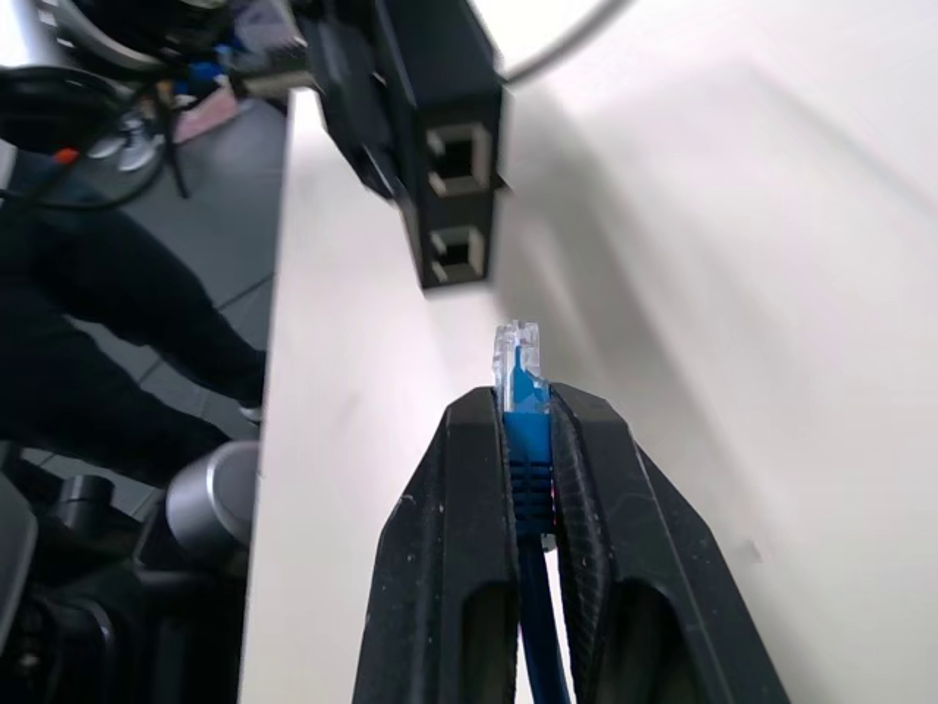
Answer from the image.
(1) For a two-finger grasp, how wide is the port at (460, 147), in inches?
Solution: 0.5 in
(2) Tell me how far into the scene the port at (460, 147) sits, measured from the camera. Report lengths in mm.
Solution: 121 mm
